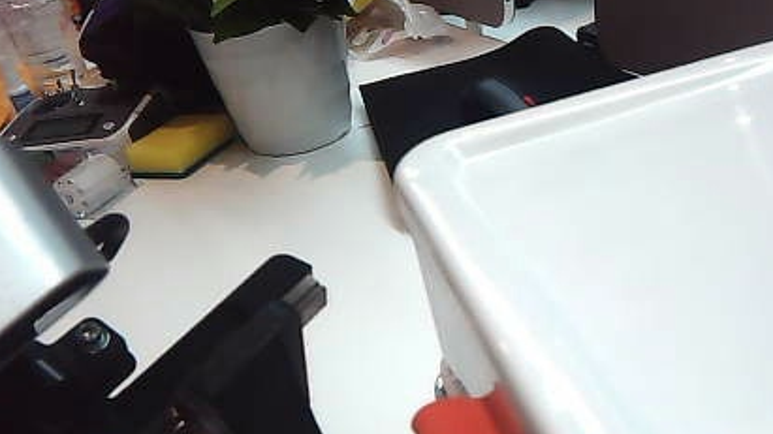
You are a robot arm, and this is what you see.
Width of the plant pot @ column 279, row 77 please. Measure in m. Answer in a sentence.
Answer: The breadth of the plant pot @ column 279, row 77 is about 0.127 m.
